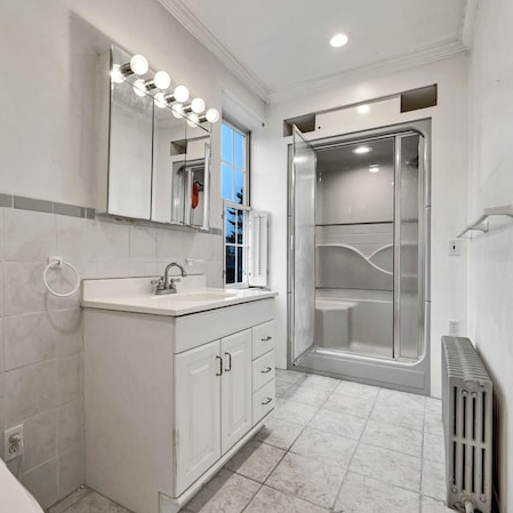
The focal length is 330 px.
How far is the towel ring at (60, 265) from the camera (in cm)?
141.0
